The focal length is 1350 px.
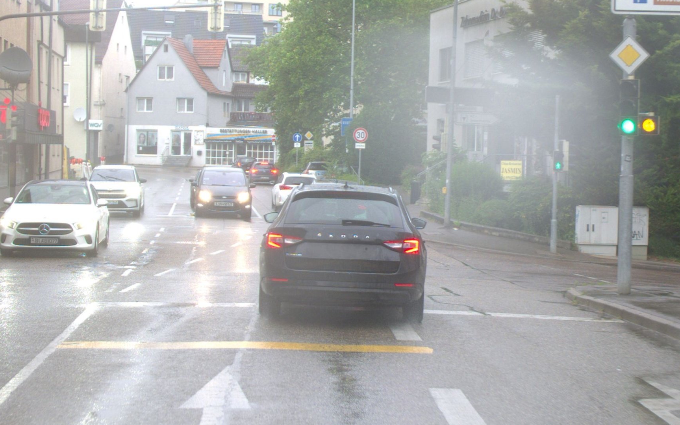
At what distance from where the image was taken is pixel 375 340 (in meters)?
13.0

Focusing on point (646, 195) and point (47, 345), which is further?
point (646, 195)

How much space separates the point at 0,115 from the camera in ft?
136

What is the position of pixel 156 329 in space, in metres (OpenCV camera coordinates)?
(-1.85, 1.17, 13.65)

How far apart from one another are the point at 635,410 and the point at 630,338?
4.81 metres

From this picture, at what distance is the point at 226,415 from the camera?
875cm

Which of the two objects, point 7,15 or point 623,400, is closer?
point 623,400

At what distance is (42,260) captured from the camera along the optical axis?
23643mm

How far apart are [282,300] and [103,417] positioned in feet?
16.0

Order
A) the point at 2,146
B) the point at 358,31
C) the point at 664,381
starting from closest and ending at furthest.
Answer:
the point at 664,381, the point at 2,146, the point at 358,31

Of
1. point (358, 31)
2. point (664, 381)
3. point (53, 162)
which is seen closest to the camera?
point (664, 381)

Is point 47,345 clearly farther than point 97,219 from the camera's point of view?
No

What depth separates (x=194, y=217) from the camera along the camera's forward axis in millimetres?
41359

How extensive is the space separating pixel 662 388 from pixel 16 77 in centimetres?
3418

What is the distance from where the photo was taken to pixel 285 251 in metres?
13.4

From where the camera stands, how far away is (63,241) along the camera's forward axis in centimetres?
2505

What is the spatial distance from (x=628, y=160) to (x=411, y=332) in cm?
2565

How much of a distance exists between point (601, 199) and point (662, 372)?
1094 inches

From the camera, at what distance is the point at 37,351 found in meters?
11.8

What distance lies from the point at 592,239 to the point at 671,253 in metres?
2.81

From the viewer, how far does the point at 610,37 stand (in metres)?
37.9

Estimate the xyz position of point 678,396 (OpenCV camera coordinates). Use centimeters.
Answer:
(257, 139, 1024)

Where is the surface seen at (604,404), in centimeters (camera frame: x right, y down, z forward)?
(190, 137, 966)
